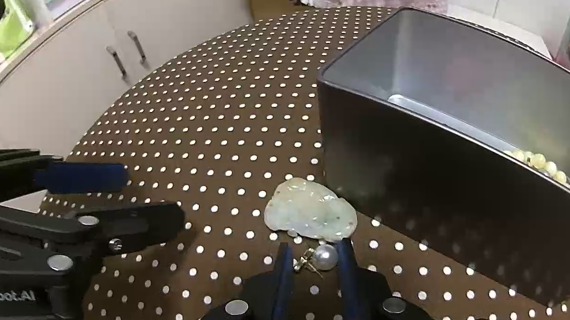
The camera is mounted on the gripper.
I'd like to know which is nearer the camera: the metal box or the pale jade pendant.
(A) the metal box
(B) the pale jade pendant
(A)

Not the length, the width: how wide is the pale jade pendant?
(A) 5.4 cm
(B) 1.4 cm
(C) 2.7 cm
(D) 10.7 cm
(C)

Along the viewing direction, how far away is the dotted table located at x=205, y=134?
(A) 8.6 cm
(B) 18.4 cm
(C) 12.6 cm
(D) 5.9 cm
(B)

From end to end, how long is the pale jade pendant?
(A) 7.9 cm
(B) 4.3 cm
(B)

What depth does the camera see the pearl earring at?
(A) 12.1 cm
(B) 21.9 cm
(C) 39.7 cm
(A)

